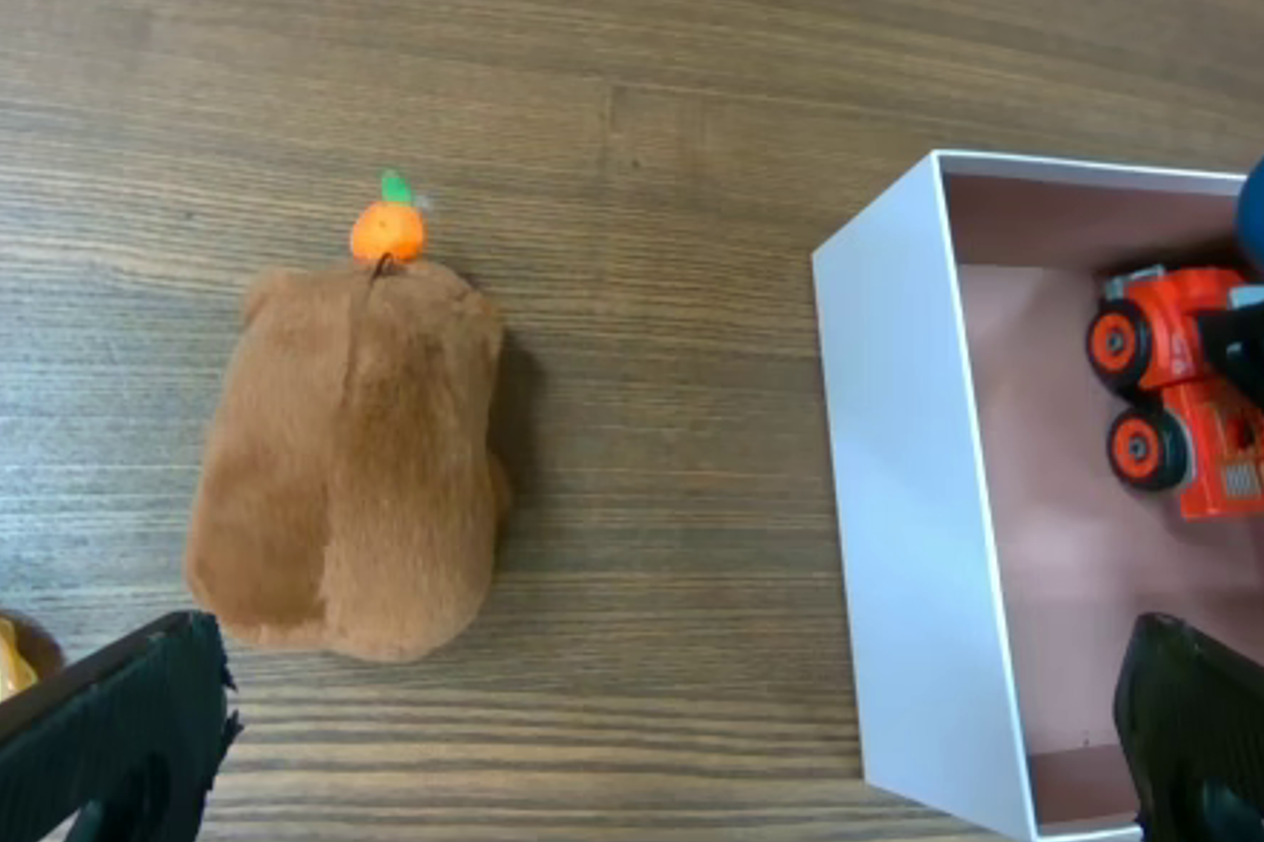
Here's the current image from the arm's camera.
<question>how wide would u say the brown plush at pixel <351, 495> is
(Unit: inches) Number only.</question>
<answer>2.9</answer>
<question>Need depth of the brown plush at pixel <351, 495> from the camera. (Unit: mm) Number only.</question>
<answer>214</answer>
